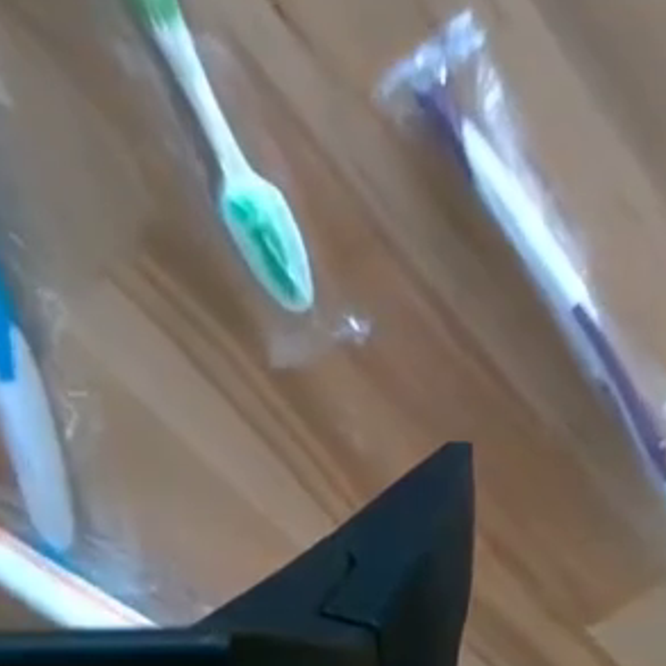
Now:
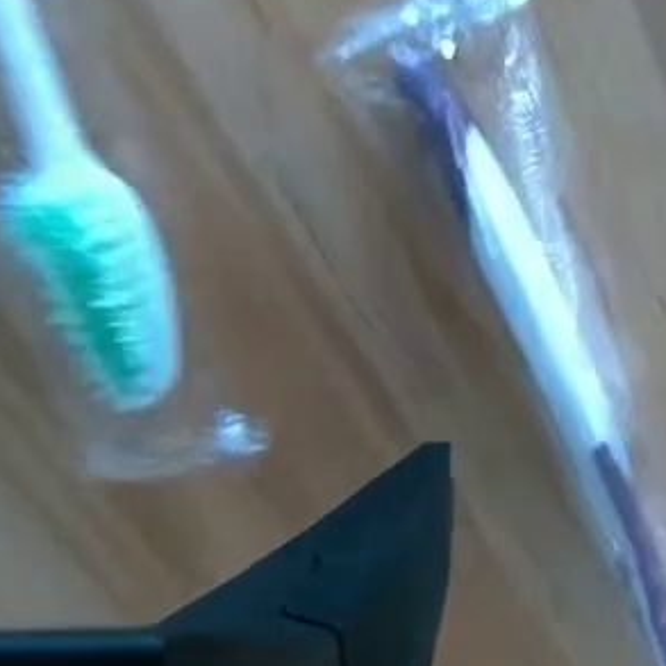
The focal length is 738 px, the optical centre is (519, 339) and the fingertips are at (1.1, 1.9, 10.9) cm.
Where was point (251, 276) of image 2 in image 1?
[348, 228]
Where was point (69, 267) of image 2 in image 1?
[251, 233]
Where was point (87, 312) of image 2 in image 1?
[264, 257]
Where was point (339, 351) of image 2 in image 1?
[404, 268]
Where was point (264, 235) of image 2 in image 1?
[353, 202]
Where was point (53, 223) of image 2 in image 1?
[240, 208]
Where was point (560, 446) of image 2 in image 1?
[550, 309]
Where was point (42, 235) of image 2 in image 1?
[235, 216]
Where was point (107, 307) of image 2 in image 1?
[275, 254]
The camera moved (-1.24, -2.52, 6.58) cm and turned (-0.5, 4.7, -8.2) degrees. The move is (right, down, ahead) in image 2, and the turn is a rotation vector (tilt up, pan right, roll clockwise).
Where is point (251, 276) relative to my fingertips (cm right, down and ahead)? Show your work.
In image 1: (348, 228)
Lens distortion: small
Without the rotation = (348, 228) rotated by (0.5, -4.7, 8.2) degrees = (301, 191)
Disparity in y = 191 − 276 = -85 px
Pixels from centre = 191 − 339 = -148 px
Depth = (focal length × move down − pixels from centre × move ahead) ÷ disparity = (738 × (-2.52) − (-148) × 6.58) ÷ (-85) = (-1859.76 − (-973.84)) ÷ (-85) = -885.92 ÷ (-85) = 10.4 cm
Right of the camera = (x − centre x) × depth ÷ focal length = (251 − 519) × 10.4 ÷ 738 = -3.8 cm
Down from the camera = (y − centre y) × depth ÷ focal length = (276 − 339) × 10.4 ÷ 738 = -0.9 cm
Offset = (right, down, depth) − fingertips = (-3.8, -0.9, 10.4) − (1.1, 1.9, 10.9) = (-4.9, -2.8, -0.5) cm
Would closing now pinch that exact spot? no
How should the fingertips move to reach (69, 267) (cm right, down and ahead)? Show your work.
In image 1: (251, 233)
Lens distortion: small
Without the rotation = (251, 233) rotated by (0.5, -4.7, 8.2) degrees = (199, 180)
Disparity in x = 199 − 69 = 130 px
Pixels from centre = 199 − 519 = -320 px
Depth = (focal length × move right − pixels from centre × move ahead) ÷ disparity = (738 × (-1.24) − (-320) × 6.58) ÷ 130 = (-915.12 − (-2105.6)) ÷ 130 = 1190.48 ÷ 130 = 9.2 cm
Right of the camera = (x − centre x) × depth ÷ focal length = (69 − 519) × 9.2 ÷ 738 = -5.6 cm
Down from the camera = (y − centre y) × depth ÷ focal length = (267 − 339) × 9.2 ÷ 738 = -0.9 cm
Offset = (right, down, depth) − fingertips = (-5.6, -0.9, 9.2) − (1.1, 1.9, 10.9) = (-6.7, -2.8, -1.7) cm
Would closing now pinch that exact spot? no
